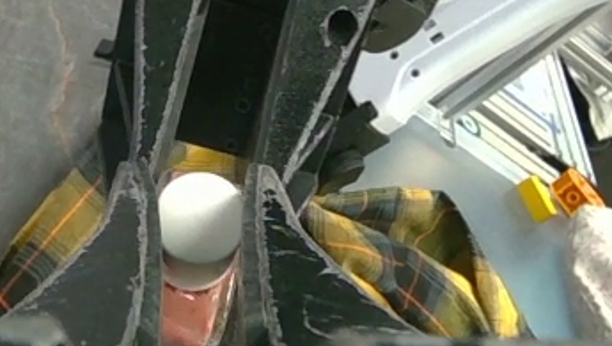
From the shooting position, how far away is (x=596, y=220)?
0.88 m

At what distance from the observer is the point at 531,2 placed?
49.9 centimetres

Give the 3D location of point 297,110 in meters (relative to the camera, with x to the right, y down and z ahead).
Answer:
(-0.003, -0.015, 0.184)

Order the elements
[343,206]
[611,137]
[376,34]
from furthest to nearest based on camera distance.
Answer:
1. [611,137]
2. [343,206]
3. [376,34]

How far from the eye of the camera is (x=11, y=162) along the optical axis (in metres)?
0.50

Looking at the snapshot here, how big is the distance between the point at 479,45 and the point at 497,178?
1.479ft

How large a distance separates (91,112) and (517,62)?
0.51 m

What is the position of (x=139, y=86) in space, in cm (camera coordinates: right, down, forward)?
(-4.0, -2.1, 18.0)

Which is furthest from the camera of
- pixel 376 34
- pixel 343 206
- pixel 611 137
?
pixel 611 137

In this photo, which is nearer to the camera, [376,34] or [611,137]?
[376,34]

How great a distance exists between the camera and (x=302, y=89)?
0.605ft

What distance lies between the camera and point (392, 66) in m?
0.52

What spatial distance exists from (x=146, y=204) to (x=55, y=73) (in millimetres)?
485

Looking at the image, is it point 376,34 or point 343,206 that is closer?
point 376,34

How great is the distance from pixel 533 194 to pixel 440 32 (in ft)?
1.59

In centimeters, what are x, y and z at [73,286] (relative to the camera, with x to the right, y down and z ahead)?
(-2.7, 1.3, 8.8)

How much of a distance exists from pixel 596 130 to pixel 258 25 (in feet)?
4.93

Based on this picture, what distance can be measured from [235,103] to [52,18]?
419 mm

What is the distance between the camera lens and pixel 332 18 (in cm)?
19.2

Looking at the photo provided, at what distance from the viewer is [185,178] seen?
130 millimetres

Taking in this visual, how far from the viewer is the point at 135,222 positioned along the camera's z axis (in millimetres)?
109

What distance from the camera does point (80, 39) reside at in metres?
0.60
